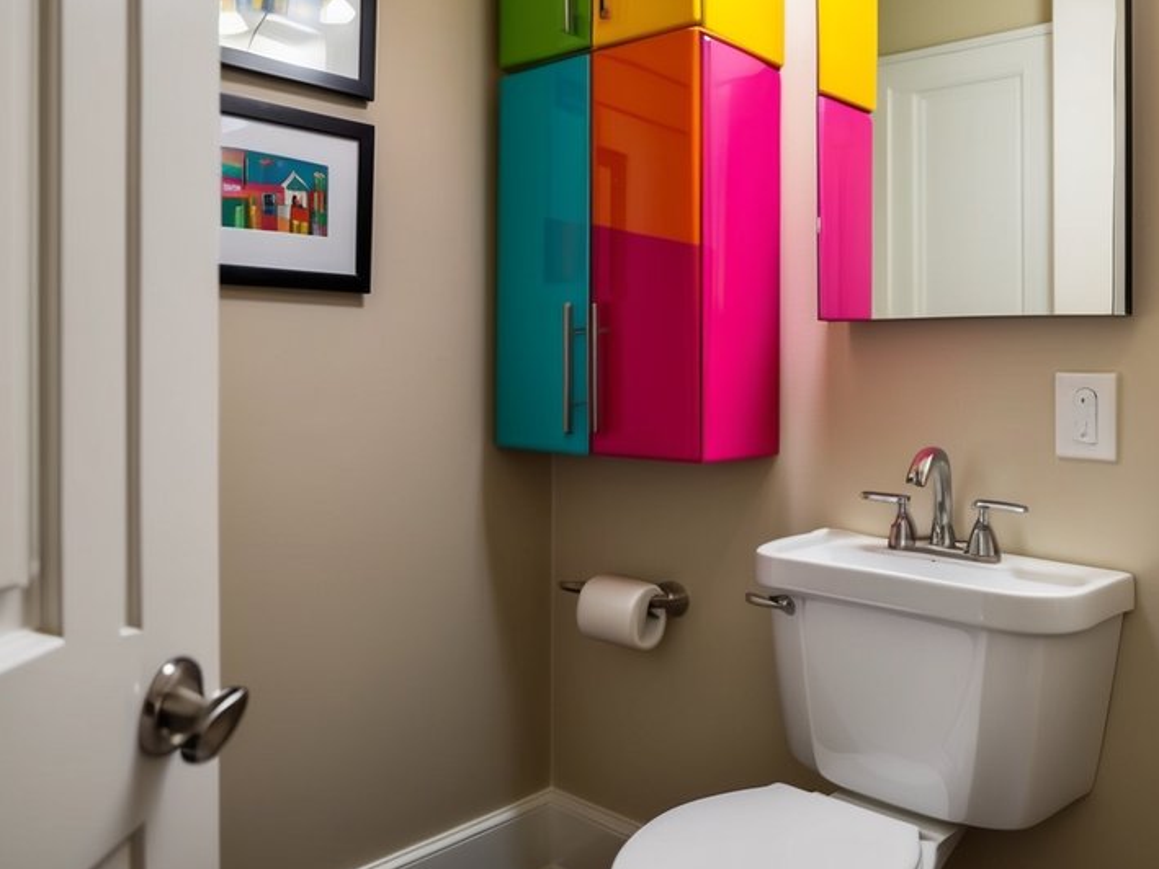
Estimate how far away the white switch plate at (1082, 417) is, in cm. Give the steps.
Endpoints: (1086, 372), (1086, 460)
True size ≈ 13.6 cm
Size in pixels = 460 − 372 = 88 px
Focal length ≈ 1020 px
Distance = focal length × true size ÷ size in pixels = 1020 × 13.6 ÷ 88 = 157.6 cm
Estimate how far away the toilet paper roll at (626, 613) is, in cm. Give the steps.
Endpoints: (575, 614), (666, 614)
True size ≈ 17.8 cm
Size in pixels = 666 − 575 = 91 px
Distance = focal length × true size ÷ size in pixels = 1020 × 17.8 ÷ 91 = 199.5 cm
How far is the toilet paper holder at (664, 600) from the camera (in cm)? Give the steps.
Endpoints: (561, 591), (686, 591)
True size ≈ 25.1 cm
Size in pixels = 686 − 561 = 125 px
Distance = focal length × true size ÷ size in pixels = 1020 × 25.1 ÷ 125 = 204.8 cm
